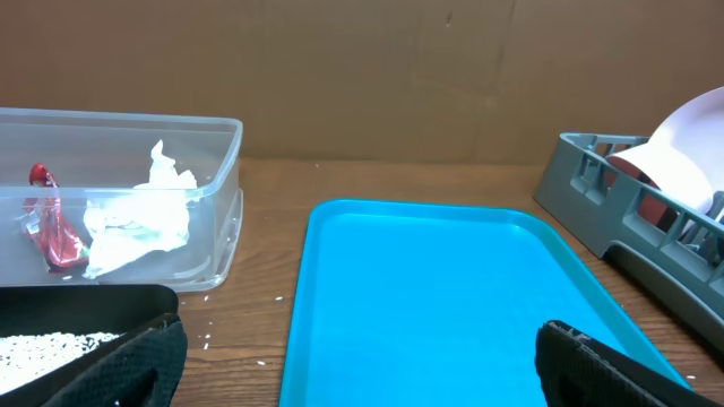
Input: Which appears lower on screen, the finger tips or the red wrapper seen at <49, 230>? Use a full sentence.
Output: The finger tips are lower in the photo.
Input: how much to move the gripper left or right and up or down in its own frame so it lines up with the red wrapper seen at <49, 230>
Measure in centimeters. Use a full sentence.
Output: The sideways and vertical offset from the gripper's axis to the red wrapper seen at <49, 230> is 24.4 cm left and 7.0 cm down.
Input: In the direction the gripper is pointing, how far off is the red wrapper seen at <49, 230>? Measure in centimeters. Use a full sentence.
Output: The fingertips would draw even with the red wrapper seen at <49, 230> after a forward move of 17.3 cm.
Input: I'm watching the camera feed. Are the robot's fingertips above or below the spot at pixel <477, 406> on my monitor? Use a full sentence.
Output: The robot's fingertips appear above the spot at pixel <477, 406> in the picture.
